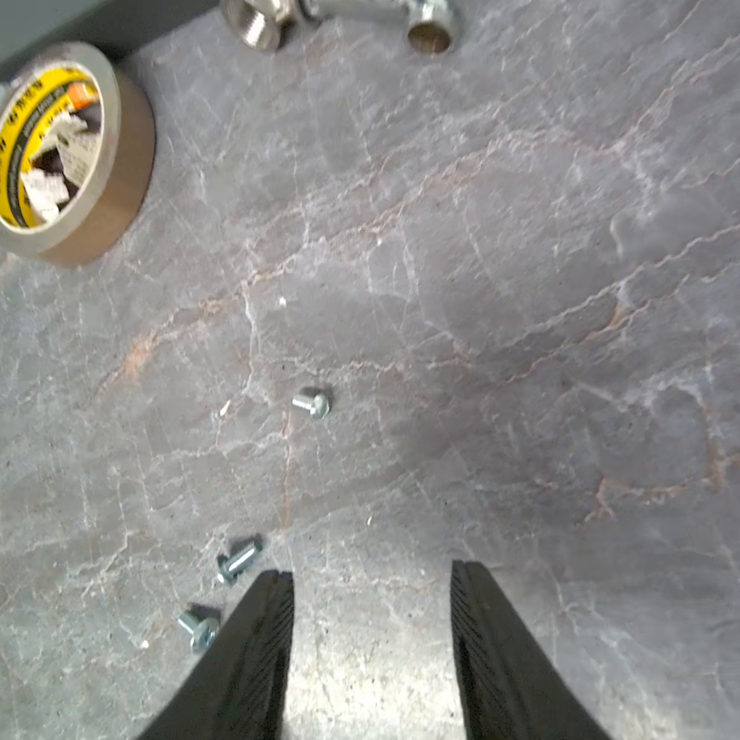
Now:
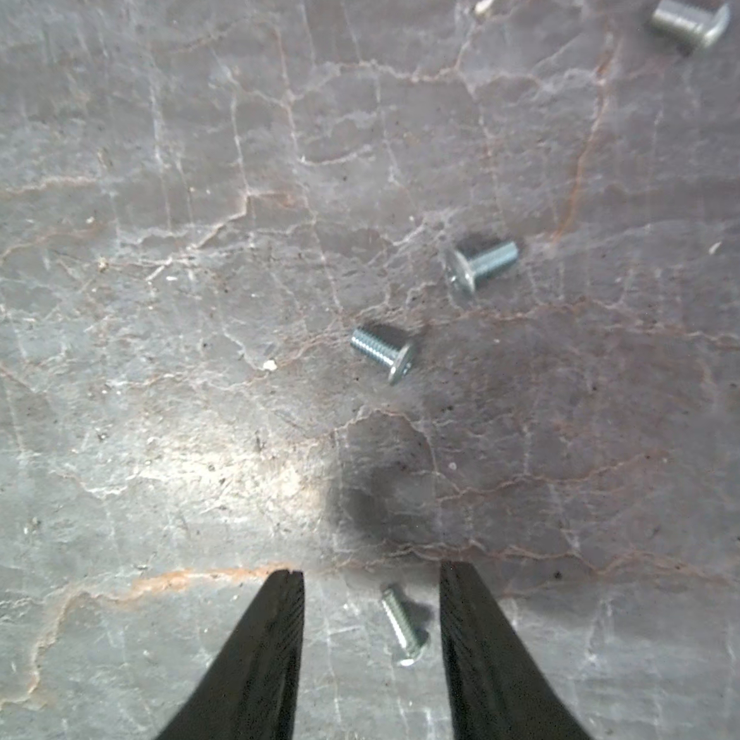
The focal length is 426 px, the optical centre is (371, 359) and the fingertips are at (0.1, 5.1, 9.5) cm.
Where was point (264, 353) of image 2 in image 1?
[141, 636]
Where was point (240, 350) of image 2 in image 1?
[129, 636]
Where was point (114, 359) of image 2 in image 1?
[66, 653]
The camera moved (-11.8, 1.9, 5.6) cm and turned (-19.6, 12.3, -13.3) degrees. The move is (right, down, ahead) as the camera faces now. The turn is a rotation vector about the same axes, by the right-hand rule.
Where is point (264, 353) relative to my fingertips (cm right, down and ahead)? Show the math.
Match in image 1: (141, 636)
Lens distortion: small
Without the rotation = (141, 636) rotated by (19.6, -12.3, 13.3) degrees = (3, 419)
Shift in x = 3 - 264 = -261 px
Pixels from centre = 3 - 371 = -368 px
Depth = (focal length * move right - pixels from centre * move ahead) / shift = (426 * (-11.8) - (-368) * 5.6) / (-261) = (-5026.8 - (-2060.8)) / (-261) = -2966 / (-261) = 11.4 cm
Right of the camera = (x - centre x) * depth / focal length = (264 - 371) * 11.4 / 426 = -2.9 cm
Down from the camera = (y - centre y) * depth / focal length = (353 - 359) * 11.4 / 426 = -0.2 cm
From the fingertips = (right, down, depth) - fingertips = (-2.9, -0.2, 11.4) - (0.1, 5.1, 9.5) = (-3.0, -5.3, 1.9) cm
Is that point where the fingertips would close? no
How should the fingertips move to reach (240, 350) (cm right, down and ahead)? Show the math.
Match in image 1: (129, 636)
Lens distortion: small
Without the rotation = (129, 636) rotated by (19.6, -12.3, 13.3) degrees = (-11, 418)
Shift in x = -11 - 240 = -251 px
Pixels from centre = -11 - 371 = -382 px
Depth = (focal length * move right - pixels from centre * move ahead) / shift = (426 * (-11.8) - (-382) * 5.6) / (-251) = (-5026.8 - (-2139.2)) / (-251) = -2887.6 / (-251) = 11.5 cm
Right of the camera = (x - centre x) * depth / focal length = (240 - 371) * 11.5 / 426 = -3.5 cm
Down from the camera = (y - centre y) * depth / focal length = (350 - 359) * 11.5 / 426 = -0.2 cm
From the fingertips = (right, down, depth) - fingertips = (-3.5, -0.2, 11.5) - (0.1, 5.1, 9.5) = (-3.6, -5.3, 2.0) cm
Is that point where the fingertips would close? no
